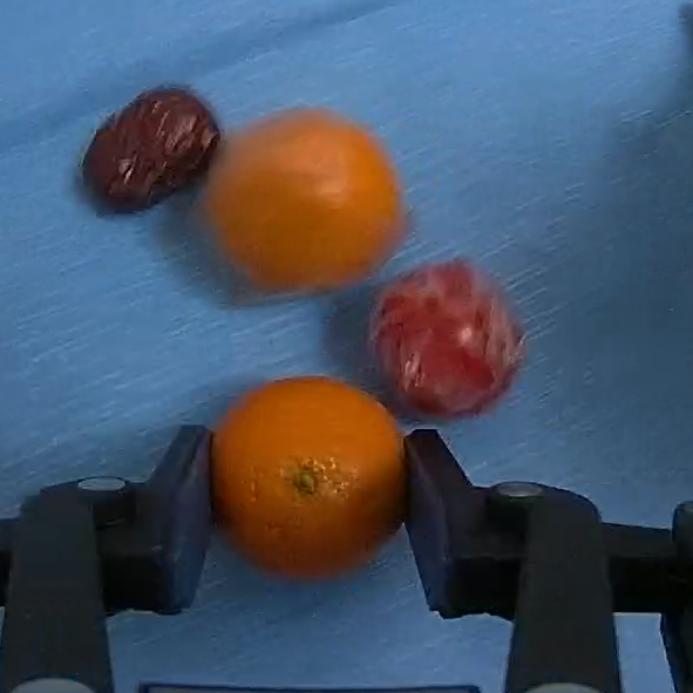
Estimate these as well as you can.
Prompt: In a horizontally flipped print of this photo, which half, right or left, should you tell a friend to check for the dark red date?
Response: right

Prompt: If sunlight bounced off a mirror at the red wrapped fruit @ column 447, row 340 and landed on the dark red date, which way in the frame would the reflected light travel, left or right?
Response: left

